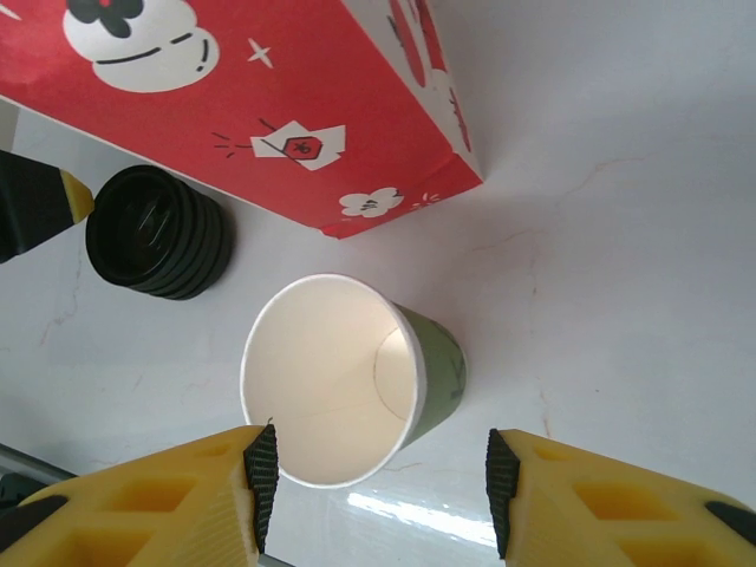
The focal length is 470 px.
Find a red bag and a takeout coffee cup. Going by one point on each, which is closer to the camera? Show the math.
Red bag: pixel (236, 106), depth ≈ 16.5 cm
Takeout coffee cup: pixel (343, 396), depth ≈ 26.5 cm
Compare the depths: 16.5 < 26.5
Closer to the camera: red bag
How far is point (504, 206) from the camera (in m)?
0.28
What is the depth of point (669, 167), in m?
0.24
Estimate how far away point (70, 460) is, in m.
0.45
